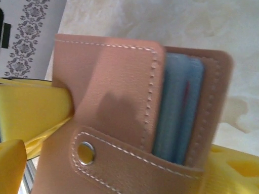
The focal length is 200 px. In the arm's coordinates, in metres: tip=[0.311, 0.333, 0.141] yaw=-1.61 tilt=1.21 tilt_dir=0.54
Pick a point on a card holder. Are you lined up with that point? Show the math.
Card holder: at (113, 98)
Spot straight below the gripper: (234, 156)
Error right in the picture ≈ 0.023 m (as if seen from straight overhead; perspective puts the point's pixel left of the landing spot)
Error up in the picture ≈ 0.017 m
Picture right, in the arm's axes = (cos(yaw), sin(yaw)) = (cos(-1.61), sin(-1.61)) = (-0.039, -0.999)
Picture up, in the arm's axes = (-sin(yaw), cos(yaw)) = (0.999, -0.039)
Move = error right * picture right + error up * picture up = 0.023 * (-0.039, -0.999) + 0.017 * (0.999, -0.039) = (0.016, -0.024) m
Goal = tip + move = (0.311, 0.333) + (0.016, -0.024) = (0.327, 0.309) m
Distance to move = sqrt(0.016^2 + (-0.024)^2) = 0.029 m
Lined up (within 0.02 m)? 0.029 >= 0.02, so no
